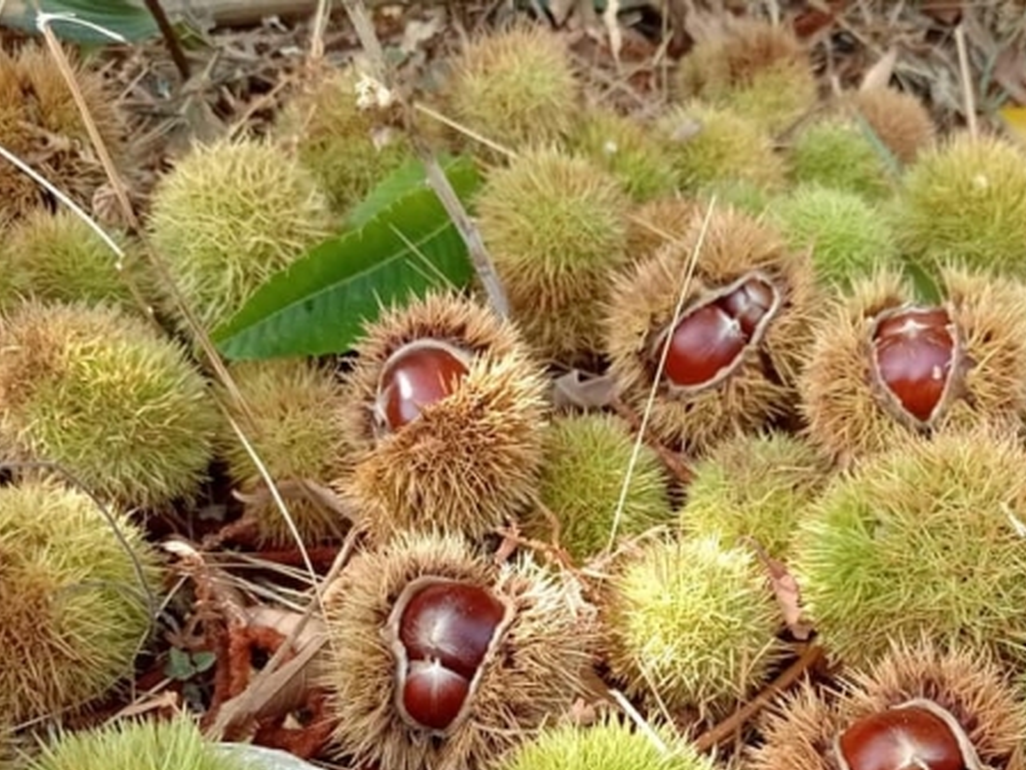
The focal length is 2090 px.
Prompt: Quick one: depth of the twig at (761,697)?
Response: 526 mm

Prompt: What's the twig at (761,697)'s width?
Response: 4 mm

